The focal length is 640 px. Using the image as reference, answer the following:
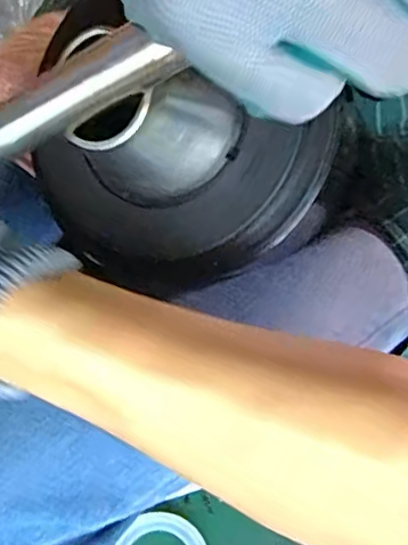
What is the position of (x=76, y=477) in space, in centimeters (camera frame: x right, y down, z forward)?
(-5.2, 8.3, 25.0)

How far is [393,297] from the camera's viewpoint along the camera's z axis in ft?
1.13

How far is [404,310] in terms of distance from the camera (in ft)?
1.14

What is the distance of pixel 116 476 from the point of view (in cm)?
26.0

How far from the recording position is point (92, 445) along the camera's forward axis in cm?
25.2

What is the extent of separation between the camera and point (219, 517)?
0.36 meters

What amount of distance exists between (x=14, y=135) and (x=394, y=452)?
0.15 metres

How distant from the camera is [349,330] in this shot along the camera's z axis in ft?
1.07

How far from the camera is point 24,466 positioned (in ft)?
0.78

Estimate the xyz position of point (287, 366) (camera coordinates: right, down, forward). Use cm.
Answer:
(2.4, 2.9, 19.3)

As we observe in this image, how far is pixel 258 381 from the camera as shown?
0.609 feet

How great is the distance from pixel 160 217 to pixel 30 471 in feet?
0.36

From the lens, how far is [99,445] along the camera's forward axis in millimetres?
254

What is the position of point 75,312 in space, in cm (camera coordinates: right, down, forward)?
(-4.0, 1.3, 19.2)
